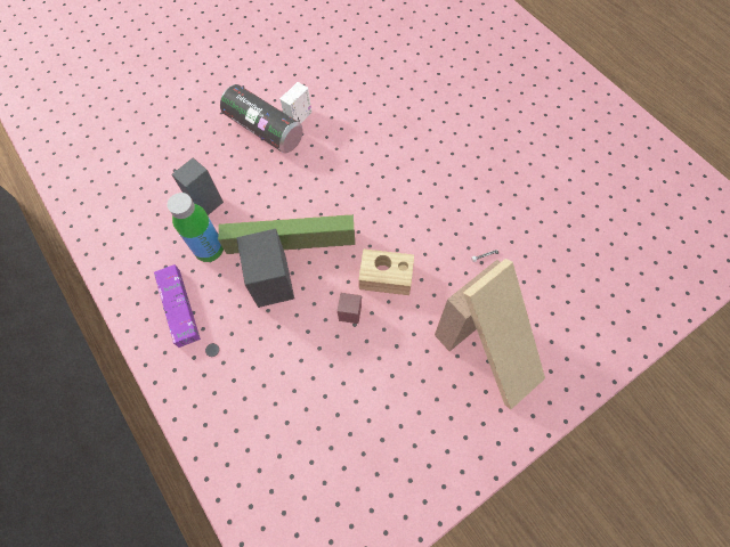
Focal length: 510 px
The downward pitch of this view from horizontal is 66 deg.
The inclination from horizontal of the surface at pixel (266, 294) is 90 deg.
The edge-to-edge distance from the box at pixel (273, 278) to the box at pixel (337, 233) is 0.9 centimetres.
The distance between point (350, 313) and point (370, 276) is 6.0 centimetres.
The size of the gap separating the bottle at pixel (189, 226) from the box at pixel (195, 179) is 2.9 centimetres.
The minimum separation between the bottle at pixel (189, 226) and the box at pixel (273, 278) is 4.6 centimetres.
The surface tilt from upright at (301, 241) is 0 deg.
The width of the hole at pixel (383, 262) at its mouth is 2.4 centimetres.
